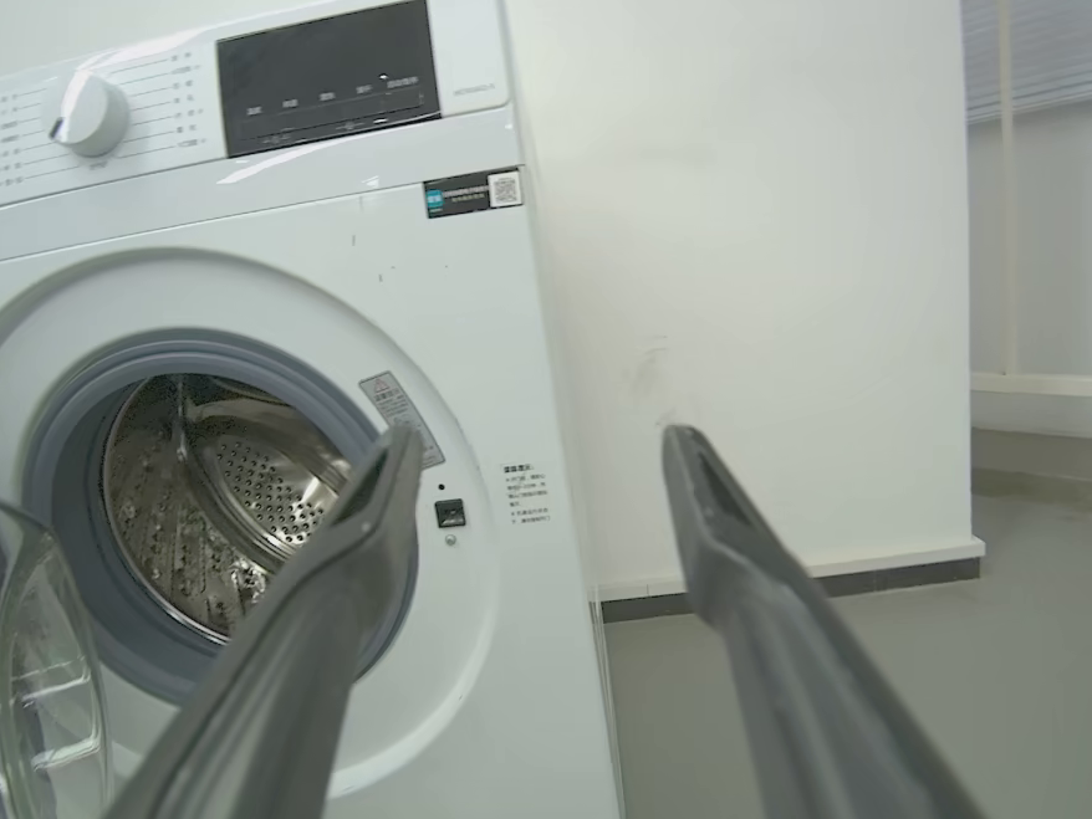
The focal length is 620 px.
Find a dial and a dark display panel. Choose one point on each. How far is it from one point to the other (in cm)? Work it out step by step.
Dial: at (90, 116), depth ≈ 41.4 cm
Dark display panel: at (326, 77), depth ≈ 41.0 cm
Difference across the image ≈ 16.6 cm
Depth difference = 41.4 − 41.0 = 0.4 cm
Straight-line distance = √(difference across the image² + depth difference²) = √(16.6² + 0.4²) = 16.6 cm
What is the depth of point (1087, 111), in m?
1.170
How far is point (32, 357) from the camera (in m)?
0.487
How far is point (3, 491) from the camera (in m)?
0.518
